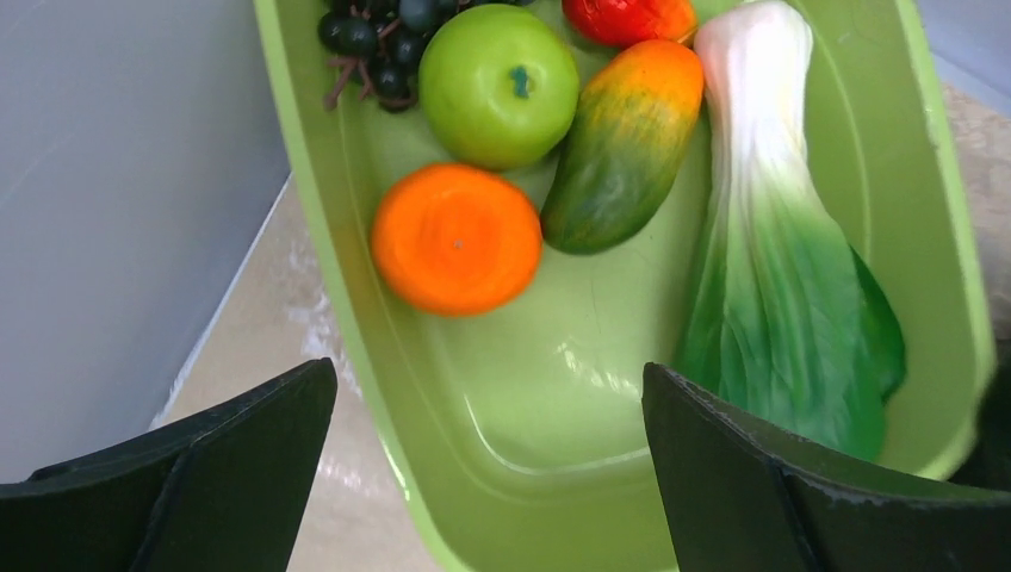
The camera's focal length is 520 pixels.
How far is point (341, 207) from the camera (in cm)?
24.2
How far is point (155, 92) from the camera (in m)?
0.21
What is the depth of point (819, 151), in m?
0.27
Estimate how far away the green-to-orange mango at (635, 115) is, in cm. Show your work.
Physical span ≈ 11.5 cm
Endpoints: (585, 254), (663, 40)
Apparent span = √((663 − 585)² + (254 − 40)²) = 228 px
Depth = focal length × physical span / apparent span = 520 × 11.5 / 228 = 26.2 cm
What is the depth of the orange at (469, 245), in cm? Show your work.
Physical span ≈ 8.0 cm
Endpoints: (375, 217), (536, 265)
Apparent span = √((536 − 375)² + (265 − 217)²) = 168 px
Depth = focal length × physical span / apparent span = 520 × 8.0 / 168 = 24.8 cm
